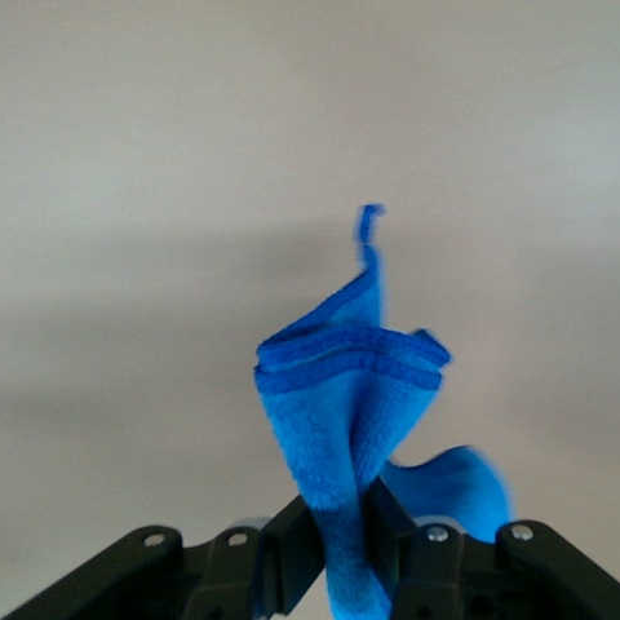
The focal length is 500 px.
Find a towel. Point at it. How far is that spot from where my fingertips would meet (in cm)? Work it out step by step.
Where the fingertips would meet: pixel (350, 494), depth ≈ 16.4 cm
Towel: pixel (346, 384), depth ≈ 12.4 cm
Forward = object depth - fingertip depth = 12.4 - 16.4 = -4.0 cm
Right of the fingertips ≈ 0.2 cm
Down from the fingertips ≈ -4.2 cm
Total distance = √(forward² + right² + down²) = √((-4.0)² + 0.2² + (-4.2)²) = 5.8 cm
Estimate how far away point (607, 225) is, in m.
0.369
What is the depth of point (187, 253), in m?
0.425
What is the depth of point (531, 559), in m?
0.096
